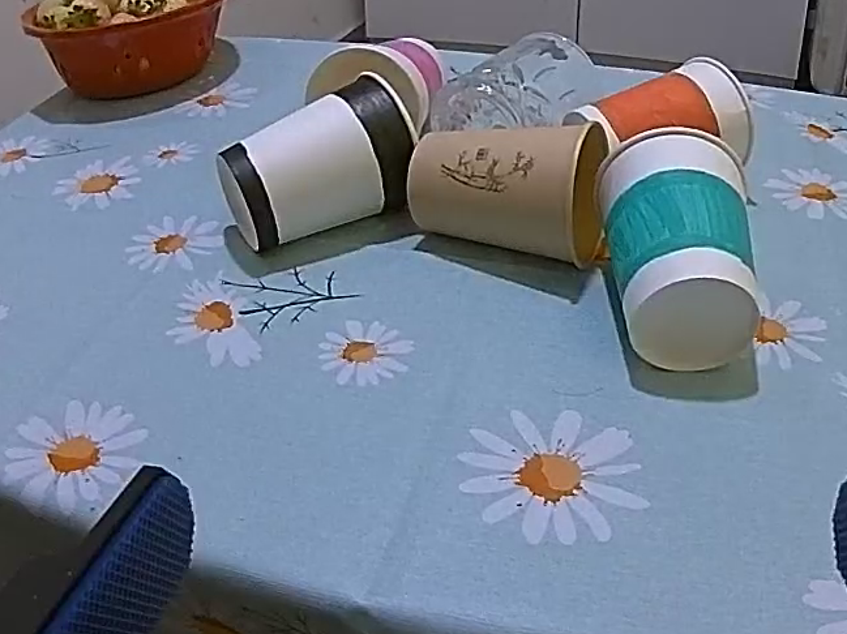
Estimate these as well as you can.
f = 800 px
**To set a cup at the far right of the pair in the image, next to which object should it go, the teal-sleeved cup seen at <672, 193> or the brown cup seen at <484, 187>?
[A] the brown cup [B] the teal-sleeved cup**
[B] the teal-sleeved cup

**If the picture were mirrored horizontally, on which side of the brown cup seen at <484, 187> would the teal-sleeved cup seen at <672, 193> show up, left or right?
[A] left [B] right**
[A] left

